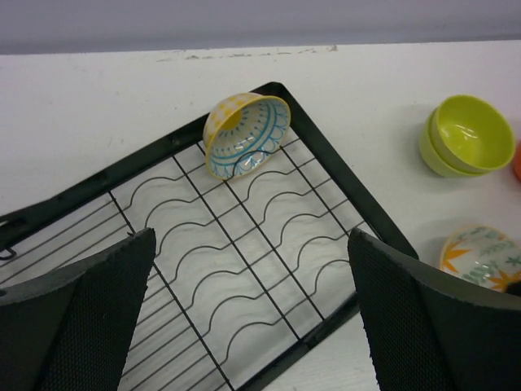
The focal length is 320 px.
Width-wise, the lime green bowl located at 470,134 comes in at 4.4 inches.
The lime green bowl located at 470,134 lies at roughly 17.8 inches from the camera.
